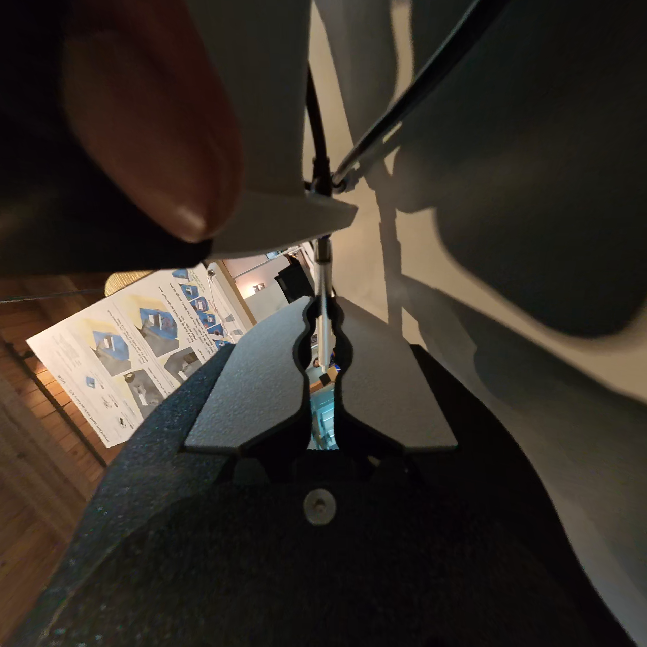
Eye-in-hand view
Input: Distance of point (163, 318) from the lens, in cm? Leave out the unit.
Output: 50.1
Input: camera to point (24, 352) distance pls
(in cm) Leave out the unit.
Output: 260.1
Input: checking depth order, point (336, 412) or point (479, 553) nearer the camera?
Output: point (479, 553)
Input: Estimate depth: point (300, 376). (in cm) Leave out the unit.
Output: 8.1
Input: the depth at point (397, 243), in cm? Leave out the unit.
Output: 10.6
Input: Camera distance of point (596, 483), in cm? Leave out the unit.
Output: 6.4
